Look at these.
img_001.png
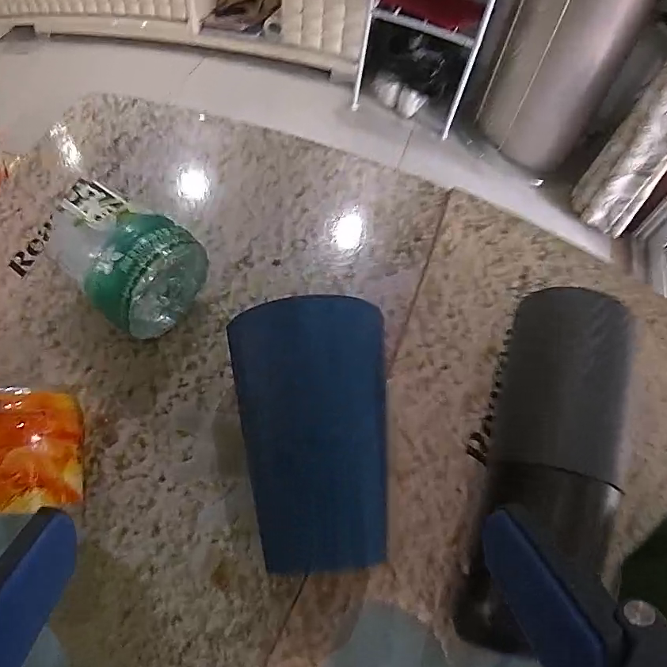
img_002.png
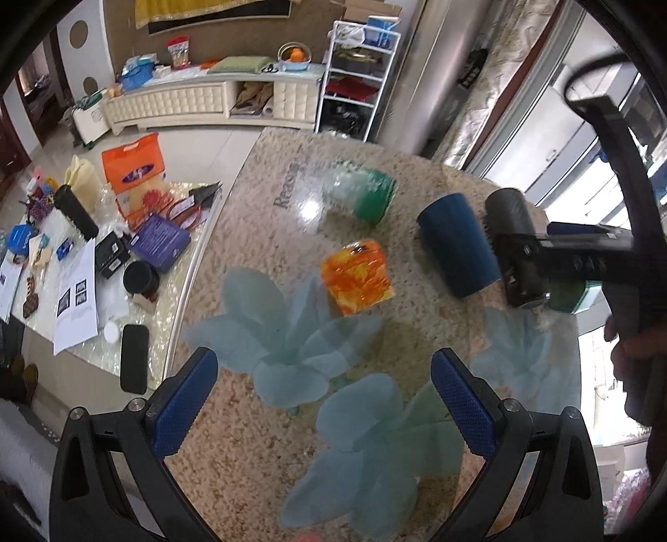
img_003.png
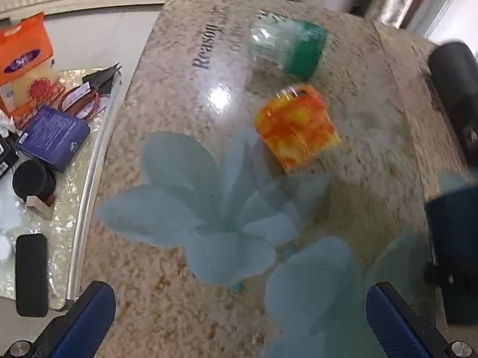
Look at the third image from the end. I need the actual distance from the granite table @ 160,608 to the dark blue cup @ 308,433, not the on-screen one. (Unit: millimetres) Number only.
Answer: 133
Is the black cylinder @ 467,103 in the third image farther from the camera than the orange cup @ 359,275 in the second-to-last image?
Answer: Yes.
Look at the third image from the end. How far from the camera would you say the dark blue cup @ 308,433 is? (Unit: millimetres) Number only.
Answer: 206
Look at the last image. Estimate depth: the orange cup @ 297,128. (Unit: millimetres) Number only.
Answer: 238
